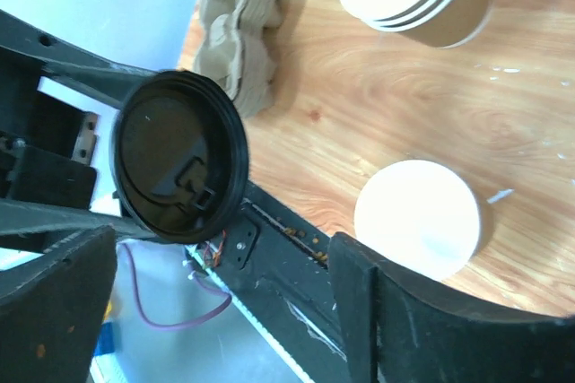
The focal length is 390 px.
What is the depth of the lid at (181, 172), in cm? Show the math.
True size ≈ 8.9 cm
Endpoints: (181, 71), (181, 243)
Size in pixels = 243 − 71 = 172 px
Depth = focal length × true size ÷ size in pixels = 390 × 8.9 ÷ 172 = 20.2 cm
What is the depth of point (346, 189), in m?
0.42
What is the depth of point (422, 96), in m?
0.36
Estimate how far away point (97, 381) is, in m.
0.87
